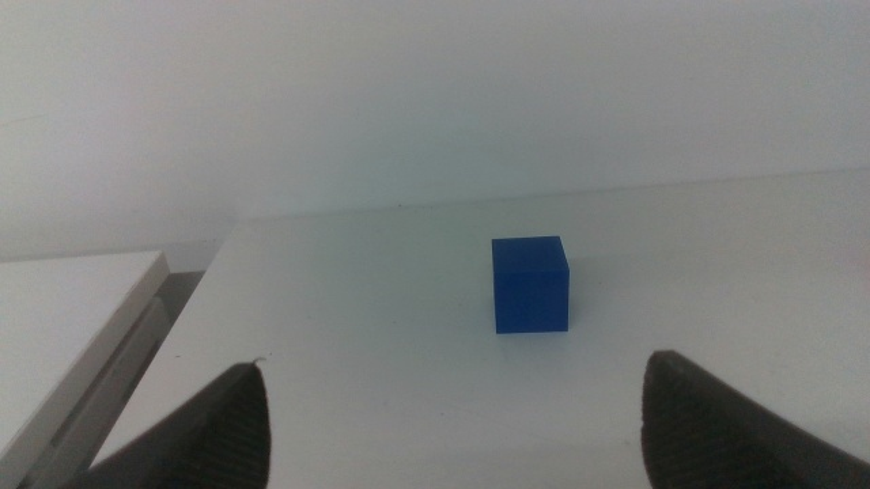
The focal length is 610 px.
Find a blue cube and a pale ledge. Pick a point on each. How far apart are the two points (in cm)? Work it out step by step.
Blue cube: at (529, 284), depth ≈ 40.5 cm
Pale ledge: at (82, 319), depth ≈ 50.2 cm
Offset across the image ≈ 35.1 cm
Depth offset = 50.2 - 40.5 = 9.7 cm
Distance = √(offset across the image² + depth offset²) = √(35.1² + 9.7²) = 36.4 cm
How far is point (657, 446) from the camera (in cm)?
11.1
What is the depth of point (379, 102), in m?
0.590
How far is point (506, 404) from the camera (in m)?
0.371
